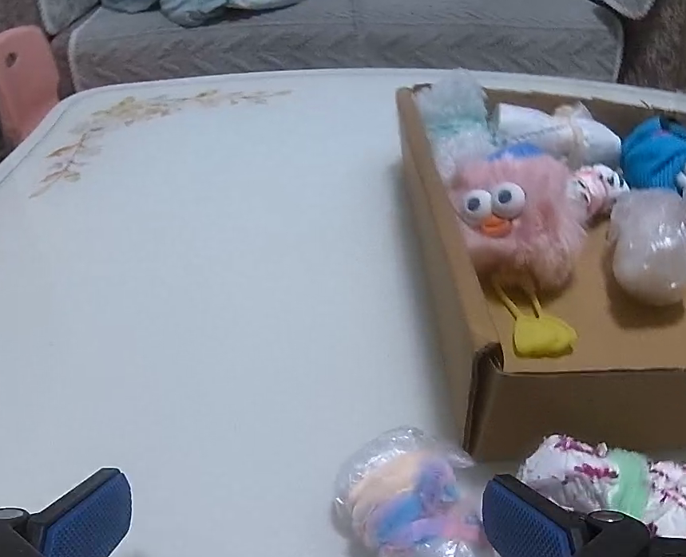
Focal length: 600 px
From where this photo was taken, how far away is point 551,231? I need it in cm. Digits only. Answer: 24.2
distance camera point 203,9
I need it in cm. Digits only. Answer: 107.0
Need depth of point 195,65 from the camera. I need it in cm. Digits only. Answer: 111.1
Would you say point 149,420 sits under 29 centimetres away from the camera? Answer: yes
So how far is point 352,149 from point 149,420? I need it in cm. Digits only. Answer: 23.8
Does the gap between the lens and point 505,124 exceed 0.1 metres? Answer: yes
